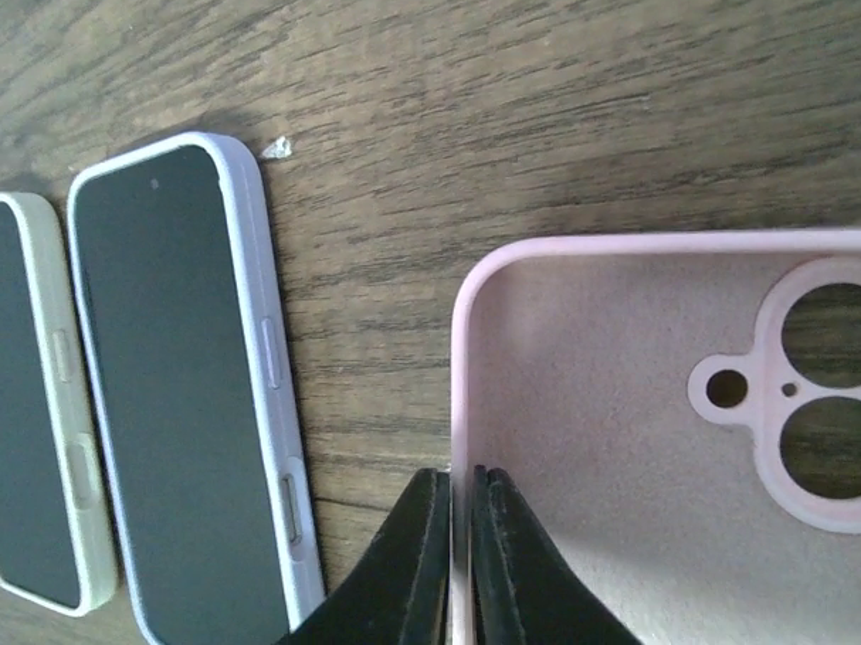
Input: If the robot was trying to centre the phone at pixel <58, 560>, did its aim overshoot to the right?
Output: Yes.
Input: If every pixel's y were replaced by height minus y, which side would the phone land on, left or right?
Output: Left.
Input: Would the horizontal pixel coordinate of the centre be larger than that of the pink case at pixel <590, 340>?
Output: No.
